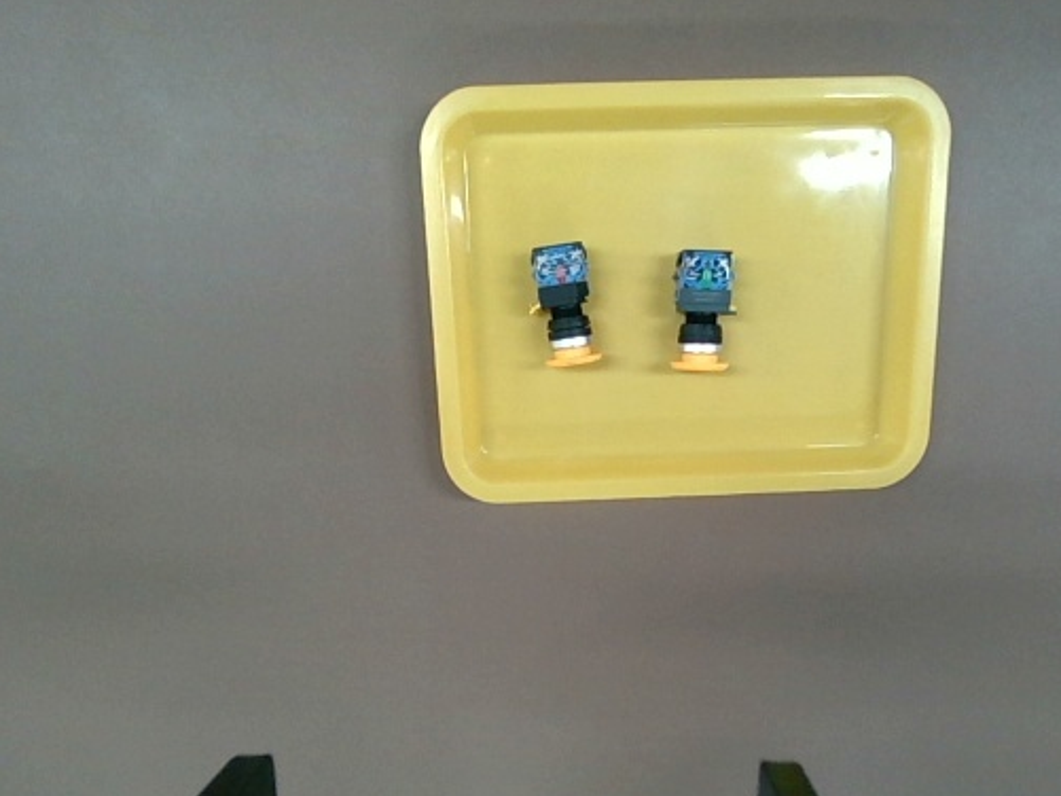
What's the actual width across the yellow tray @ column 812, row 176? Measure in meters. ~0.333 meters.
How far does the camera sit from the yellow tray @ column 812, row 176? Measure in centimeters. ~54.4 centimeters.
